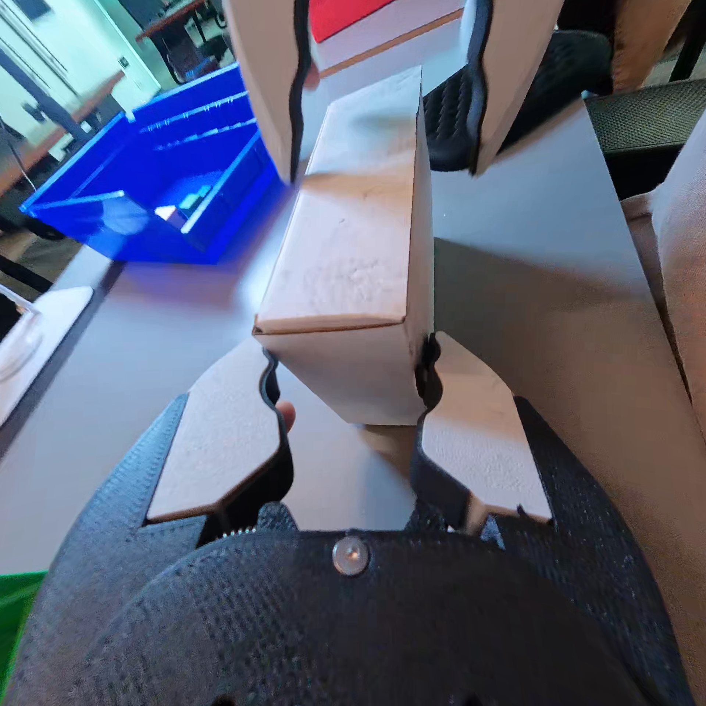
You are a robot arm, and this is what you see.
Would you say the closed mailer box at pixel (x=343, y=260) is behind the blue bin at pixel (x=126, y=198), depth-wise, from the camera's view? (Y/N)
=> N
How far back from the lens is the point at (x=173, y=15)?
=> About 221.6 cm.
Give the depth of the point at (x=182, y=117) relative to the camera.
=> That's 41.0 cm.
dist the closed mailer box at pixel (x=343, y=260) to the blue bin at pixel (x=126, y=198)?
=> Estimated: 27.4 cm.
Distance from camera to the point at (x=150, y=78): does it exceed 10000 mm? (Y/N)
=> N
